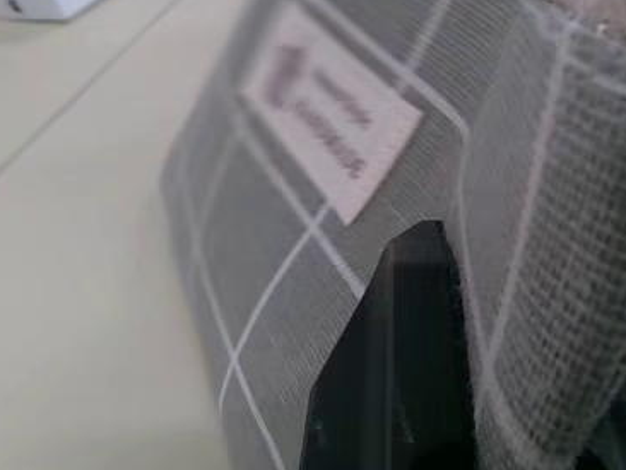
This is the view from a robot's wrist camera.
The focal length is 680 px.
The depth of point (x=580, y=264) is 5 cm.
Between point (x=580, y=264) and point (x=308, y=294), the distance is 9 cm.
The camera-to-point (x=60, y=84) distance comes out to 34 cm.
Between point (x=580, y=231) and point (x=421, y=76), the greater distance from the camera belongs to point (x=421, y=76).
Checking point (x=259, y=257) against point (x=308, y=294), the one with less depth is point (x=308, y=294).
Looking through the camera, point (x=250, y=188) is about 18 cm away.
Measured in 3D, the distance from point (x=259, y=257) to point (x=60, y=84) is 23 cm.
